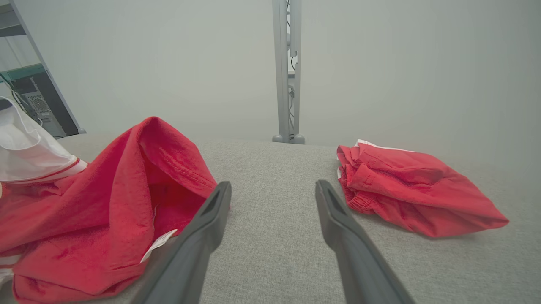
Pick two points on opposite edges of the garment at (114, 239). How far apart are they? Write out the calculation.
Physical span ≈ 11.0 cm
Opposite edges: (83, 169), (133, 280)
Span in pixels = sqrt((133 - 83)^2 + (280 - 169)^2) = 122 px
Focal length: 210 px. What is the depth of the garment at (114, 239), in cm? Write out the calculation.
Distance from the camera = focal length * physical span / span in pixels = 210 * 11.0 / 122 = 18.9 cm
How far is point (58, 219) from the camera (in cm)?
17.7
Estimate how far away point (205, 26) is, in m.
0.612
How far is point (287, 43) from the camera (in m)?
0.597
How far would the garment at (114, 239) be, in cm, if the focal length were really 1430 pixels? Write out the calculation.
Distance from the camera = focal length * physical span / span in pixels = 1430 * 11.0 / 122 = 128.9 cm
